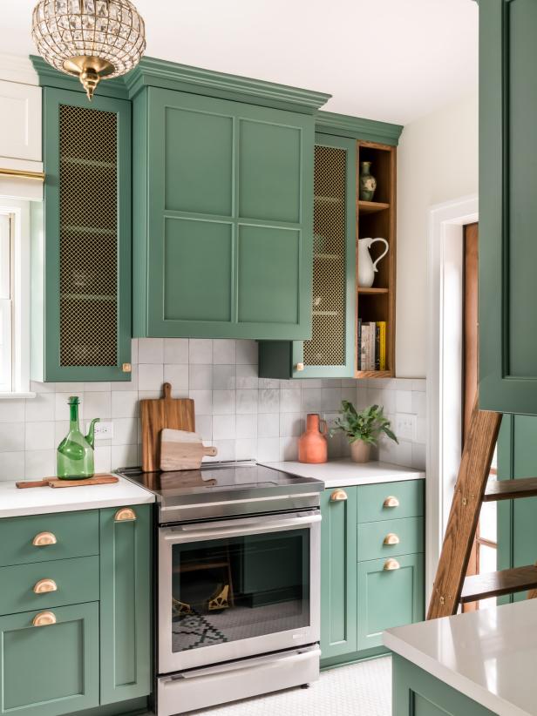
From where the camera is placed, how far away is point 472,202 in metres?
3.06

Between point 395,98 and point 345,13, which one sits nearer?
point 345,13

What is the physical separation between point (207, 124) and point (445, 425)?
175 cm

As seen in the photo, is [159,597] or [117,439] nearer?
[159,597]

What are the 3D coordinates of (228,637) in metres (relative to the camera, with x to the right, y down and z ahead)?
(-0.16, 1.13, 2.76)

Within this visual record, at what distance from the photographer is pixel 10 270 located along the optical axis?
305 cm

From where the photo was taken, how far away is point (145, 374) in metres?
3.23

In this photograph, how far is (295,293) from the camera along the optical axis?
3100 millimetres

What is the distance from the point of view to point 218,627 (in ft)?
9.02

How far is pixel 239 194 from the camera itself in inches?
116

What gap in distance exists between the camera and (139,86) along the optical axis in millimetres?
2775

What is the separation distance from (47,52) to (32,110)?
1.37 m

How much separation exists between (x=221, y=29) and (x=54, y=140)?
0.83 metres

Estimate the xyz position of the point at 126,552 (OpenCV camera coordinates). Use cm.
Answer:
(-55, 75, 263)

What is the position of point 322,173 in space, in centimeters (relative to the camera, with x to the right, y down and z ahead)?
(27, -90, 334)

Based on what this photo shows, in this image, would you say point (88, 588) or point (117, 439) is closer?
point (88, 588)

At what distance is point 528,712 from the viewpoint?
46.6 inches

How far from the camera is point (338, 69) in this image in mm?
2809

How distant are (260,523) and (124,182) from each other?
1.55 metres

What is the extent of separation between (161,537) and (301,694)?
0.94 metres

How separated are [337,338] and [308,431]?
0.52 meters
